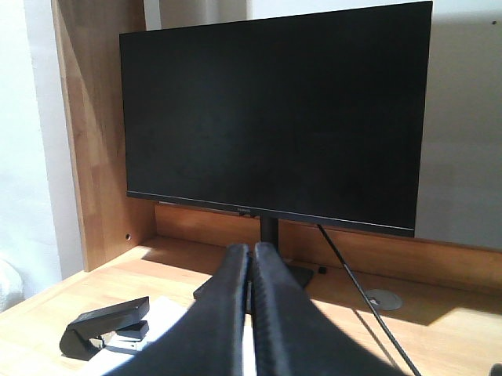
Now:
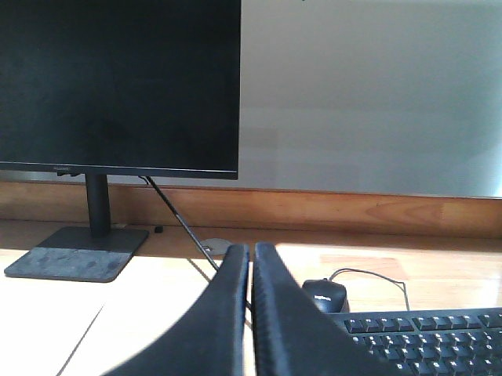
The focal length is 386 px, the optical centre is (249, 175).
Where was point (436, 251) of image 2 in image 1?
out of view
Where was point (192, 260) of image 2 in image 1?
[357, 312]
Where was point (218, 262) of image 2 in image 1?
[387, 321]
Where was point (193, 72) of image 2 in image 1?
[371, 126]
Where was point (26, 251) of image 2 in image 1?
[209, 276]
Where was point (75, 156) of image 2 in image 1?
[255, 199]
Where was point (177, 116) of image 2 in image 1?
[351, 168]
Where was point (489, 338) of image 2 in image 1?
out of view
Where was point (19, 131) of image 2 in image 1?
[212, 175]
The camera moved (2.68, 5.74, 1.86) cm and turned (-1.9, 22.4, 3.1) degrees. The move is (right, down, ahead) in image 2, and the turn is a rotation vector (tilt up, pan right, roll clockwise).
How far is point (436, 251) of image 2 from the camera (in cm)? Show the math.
In image 1: out of view, so can't triangulate
Estimated depth ≈ 65.7 cm
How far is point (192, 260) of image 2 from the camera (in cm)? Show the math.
In image 1: (357, 312)
Lens distortion: small
With the camera's turn undone = (357, 312) rotated by (1.9, -22.4, -3.1) degrees = (210, 292)
Disparity in y = 292 - 260 = 32 px
Pixels from centre = 292 - 175 = 117 px
Depth = (focal length × move down - pixels from centre × move ahead) / disparity = (386 × 5.74 - 117 × 1.86) / 32 = (2215.64 - 217.62) / 32 = 1998.02 / 32 = 62.4 cm
